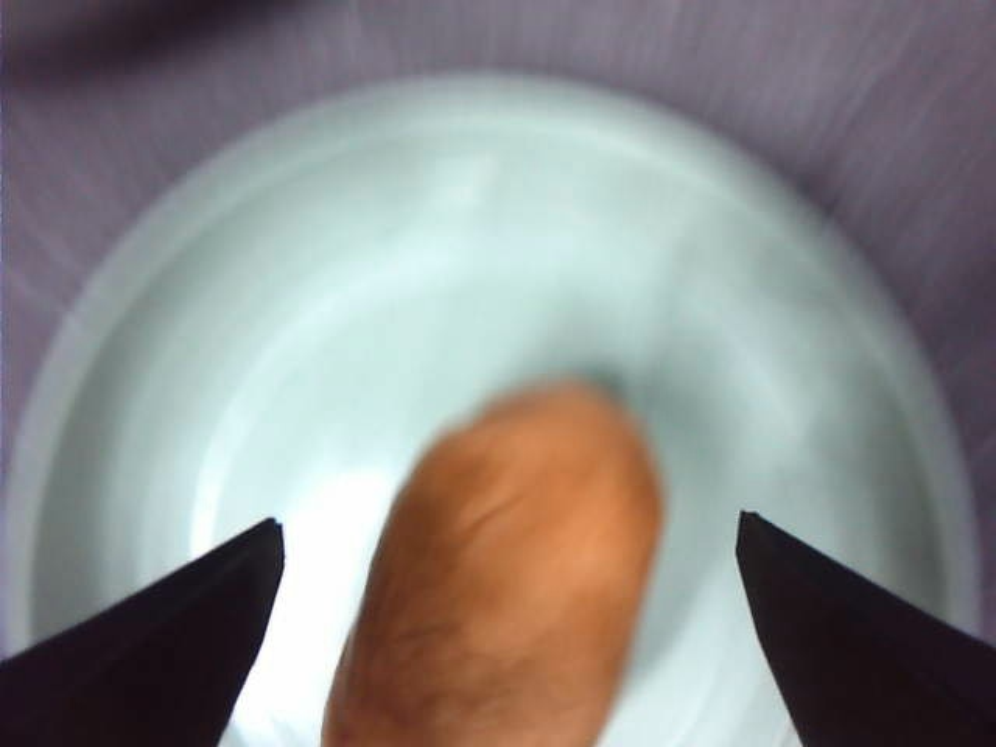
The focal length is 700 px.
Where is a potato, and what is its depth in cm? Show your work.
Pixel: (503, 584)
Opposite edges: (380, 540), (638, 624)
Apparent span = √((638 - 380)² + (624 - 540)²) = 271 px
Real span ≈ 4.3 cm
Distance from the camera = focal length · real span / apparent span = 700 · 4.3 / 271 = 11.1 cm
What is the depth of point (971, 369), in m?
0.16
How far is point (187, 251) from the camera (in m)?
0.15
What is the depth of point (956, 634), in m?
0.08
